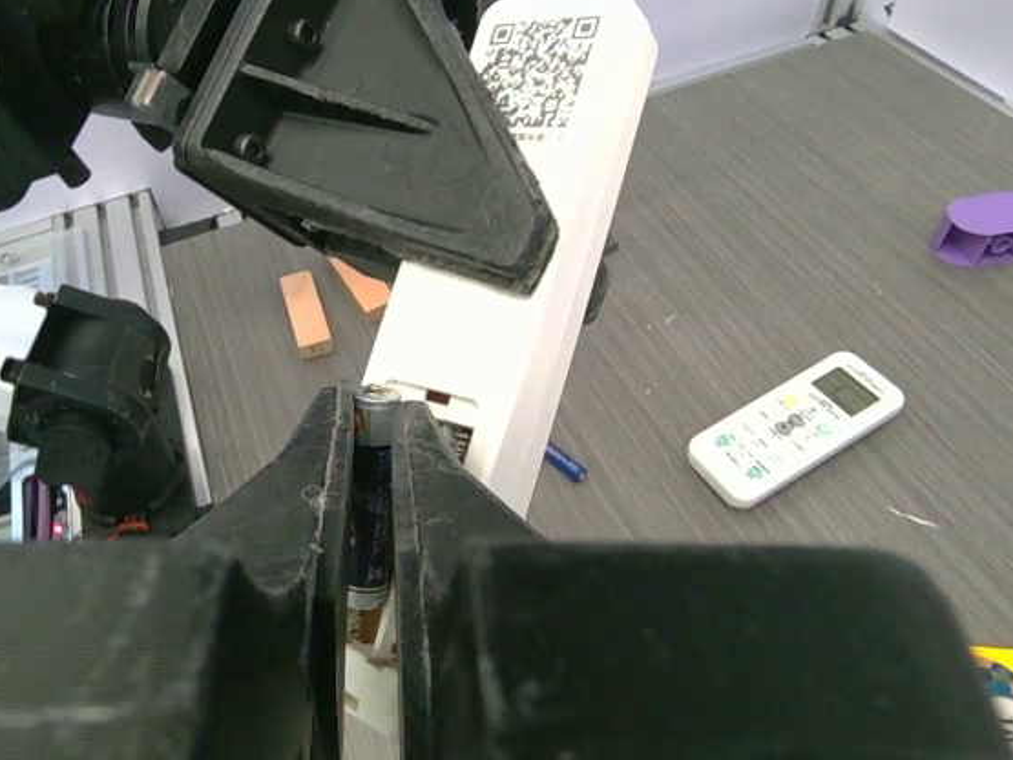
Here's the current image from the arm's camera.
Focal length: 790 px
- grip width for the white remote control (mm): 51
- nearest pick (the dark battery at pixel column 376, row 402, the white remote control): dark battery
